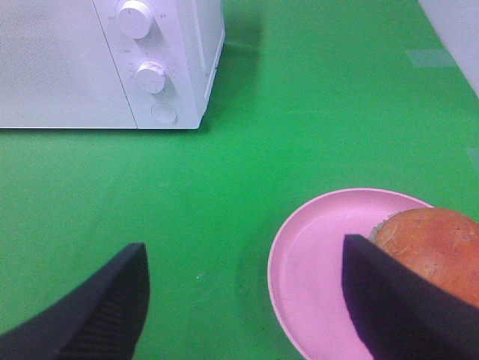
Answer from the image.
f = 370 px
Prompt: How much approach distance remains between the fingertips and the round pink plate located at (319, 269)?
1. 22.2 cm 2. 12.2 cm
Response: 1

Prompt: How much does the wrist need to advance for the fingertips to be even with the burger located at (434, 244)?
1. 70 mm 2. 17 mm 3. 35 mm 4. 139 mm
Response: 4

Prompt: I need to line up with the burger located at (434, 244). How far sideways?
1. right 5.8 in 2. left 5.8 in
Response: 1

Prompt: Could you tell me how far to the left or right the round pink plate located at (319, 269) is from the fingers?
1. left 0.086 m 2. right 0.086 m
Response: 2

